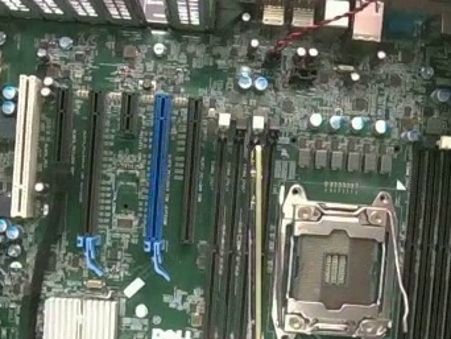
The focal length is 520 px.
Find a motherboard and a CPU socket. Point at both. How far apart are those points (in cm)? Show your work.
Motherboard: at (244, 182), depth ≈ 32.8 cm
CPU socket: at (332, 249), depth ≈ 33.1 cm
Offset across the image ≈ 7.1 cm
Depth offset = 33.1 - 32.8 = 0.3 cm
Distance = sqrt(offset across the image^2 + depth offset^2) = sqrt(7.1^2 + 0.3^2) = 7.1 cm
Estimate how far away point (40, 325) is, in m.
0.328
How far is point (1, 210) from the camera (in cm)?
32.2
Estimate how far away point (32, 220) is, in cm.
32.7
